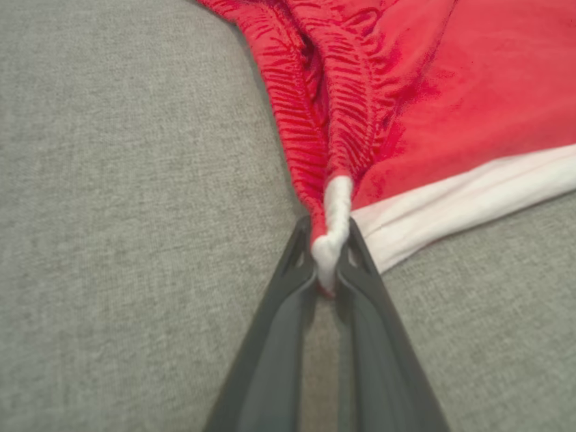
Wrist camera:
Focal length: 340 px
- Pick the farther one: the surface at (511, 320) or the surface at (400, 72).
- the surface at (400, 72)
- is the surface at (467, 293) closer than 70 mm to the camera
(Y/N)
- N
- So how far away from us is the surface at (346, 174) in this picture in mm?
- ~100 mm
- The surface at (2, 247) — depth in mm?
- ~96 mm
- Depth of the surface at (327, 358) from the viewer in mm?
- ~83 mm
